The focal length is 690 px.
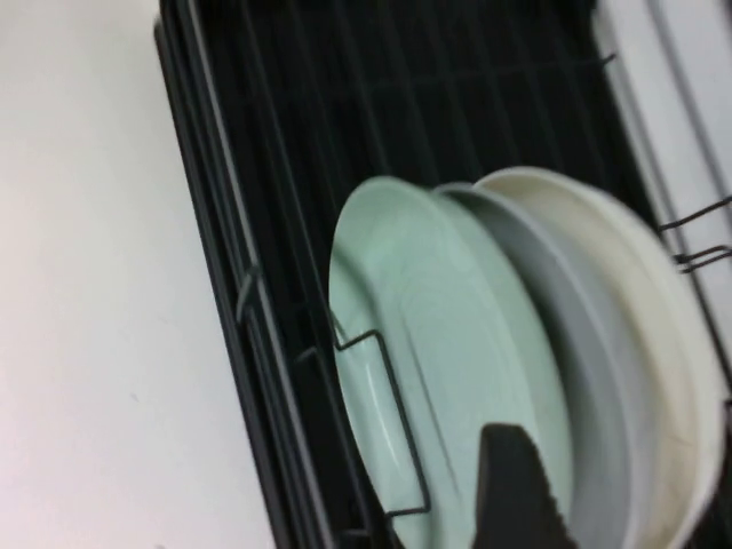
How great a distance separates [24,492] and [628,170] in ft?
1.269

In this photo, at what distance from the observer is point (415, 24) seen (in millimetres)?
425

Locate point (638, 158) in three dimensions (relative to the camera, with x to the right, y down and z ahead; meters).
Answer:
(0.173, -0.082, 0.440)

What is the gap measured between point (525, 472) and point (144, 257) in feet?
1.058

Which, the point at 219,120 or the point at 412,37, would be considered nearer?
the point at 219,120

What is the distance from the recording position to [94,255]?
377mm

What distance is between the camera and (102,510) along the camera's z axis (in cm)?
35.4

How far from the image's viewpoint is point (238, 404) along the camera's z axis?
38.1 centimetres

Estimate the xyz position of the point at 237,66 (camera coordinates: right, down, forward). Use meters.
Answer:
(-0.068, -0.120, 0.376)

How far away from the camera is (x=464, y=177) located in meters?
0.409

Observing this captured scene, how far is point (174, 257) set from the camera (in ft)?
1.269

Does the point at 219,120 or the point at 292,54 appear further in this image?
the point at 292,54

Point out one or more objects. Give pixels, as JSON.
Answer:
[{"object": "plate", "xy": [435, 356]}]

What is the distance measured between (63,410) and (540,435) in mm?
247

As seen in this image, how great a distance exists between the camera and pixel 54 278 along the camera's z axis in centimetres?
36.9

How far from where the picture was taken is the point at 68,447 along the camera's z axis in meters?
0.355

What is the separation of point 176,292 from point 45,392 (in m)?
0.083
